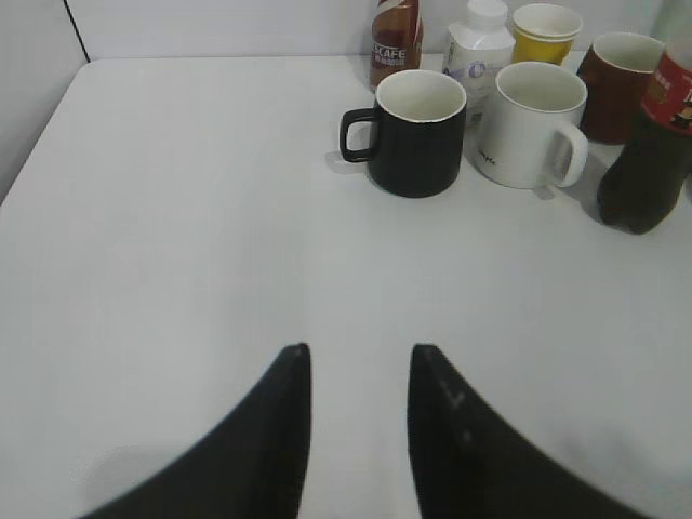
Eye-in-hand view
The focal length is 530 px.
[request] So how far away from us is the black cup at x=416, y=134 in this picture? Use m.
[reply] 0.437 metres
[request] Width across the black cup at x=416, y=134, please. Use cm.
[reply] 10.8 centimetres
